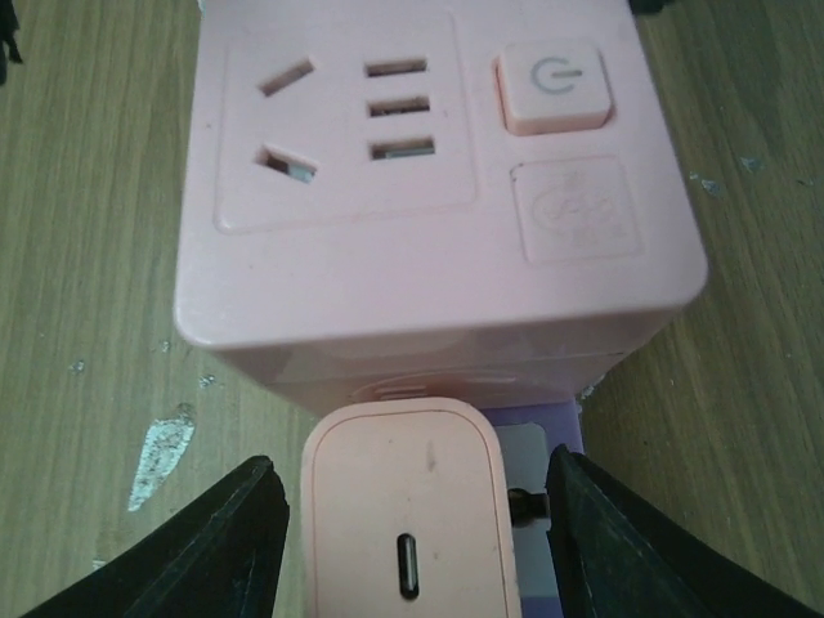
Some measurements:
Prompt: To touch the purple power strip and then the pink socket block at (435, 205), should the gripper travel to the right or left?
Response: left

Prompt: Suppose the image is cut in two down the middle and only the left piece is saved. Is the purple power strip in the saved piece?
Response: no

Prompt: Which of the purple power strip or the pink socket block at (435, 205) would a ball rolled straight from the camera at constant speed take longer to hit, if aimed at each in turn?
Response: the purple power strip

